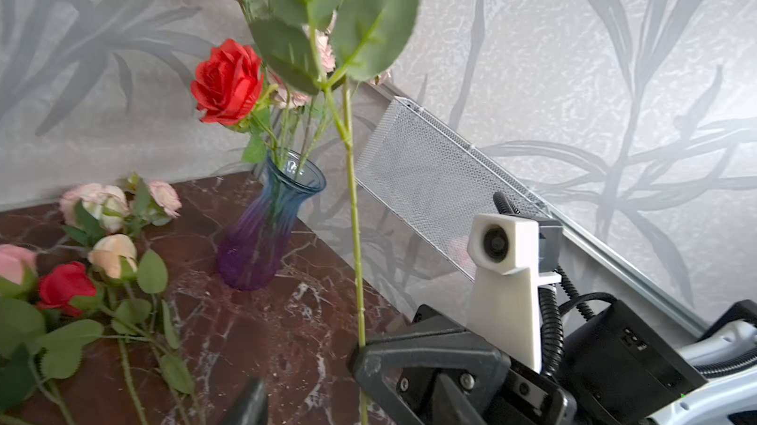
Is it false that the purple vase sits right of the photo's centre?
Yes
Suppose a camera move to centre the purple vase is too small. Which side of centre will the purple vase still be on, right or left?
Left
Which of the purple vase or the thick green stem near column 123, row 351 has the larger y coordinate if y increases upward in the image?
The purple vase
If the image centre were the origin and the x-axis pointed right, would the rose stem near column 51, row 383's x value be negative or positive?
Negative
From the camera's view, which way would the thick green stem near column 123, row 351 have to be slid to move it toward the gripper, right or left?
Right
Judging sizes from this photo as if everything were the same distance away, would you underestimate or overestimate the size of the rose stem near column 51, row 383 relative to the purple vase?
Overestimate
